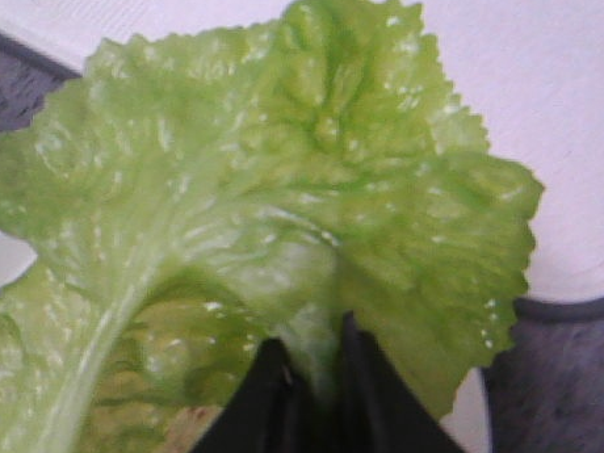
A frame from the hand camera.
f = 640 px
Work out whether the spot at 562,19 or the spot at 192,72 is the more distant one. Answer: The spot at 562,19 is further away.
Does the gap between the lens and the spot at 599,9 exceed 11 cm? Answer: yep
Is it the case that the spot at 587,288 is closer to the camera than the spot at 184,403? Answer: nope
